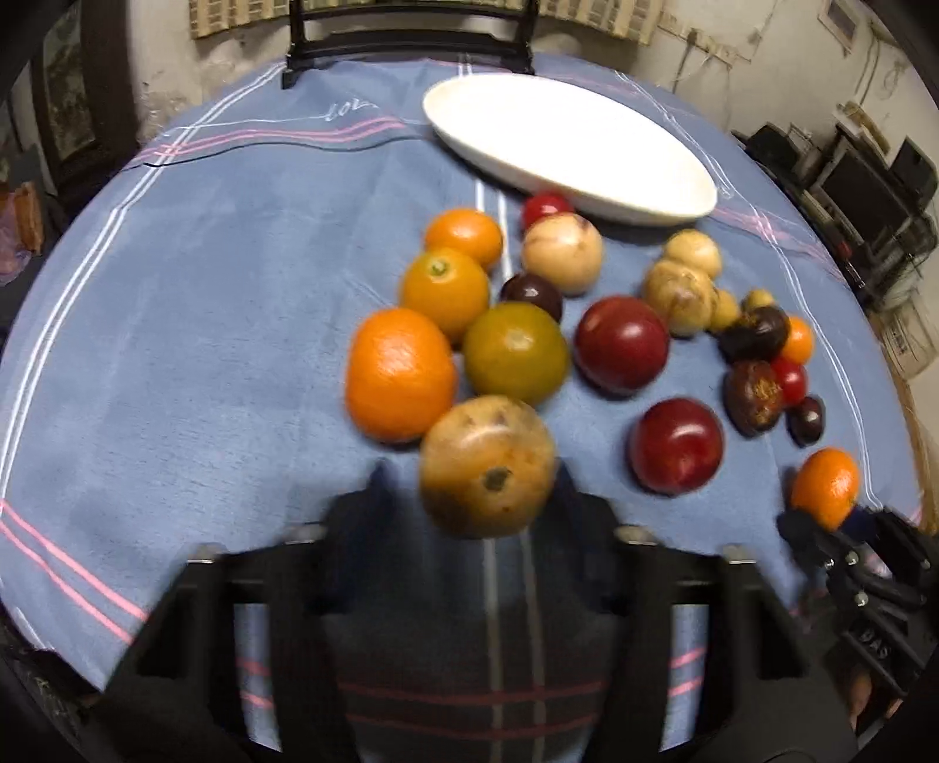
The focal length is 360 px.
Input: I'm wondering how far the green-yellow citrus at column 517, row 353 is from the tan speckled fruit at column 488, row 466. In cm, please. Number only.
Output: 3.7
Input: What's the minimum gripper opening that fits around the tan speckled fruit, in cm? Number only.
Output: 4.2
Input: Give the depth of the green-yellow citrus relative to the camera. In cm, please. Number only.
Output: 11.5
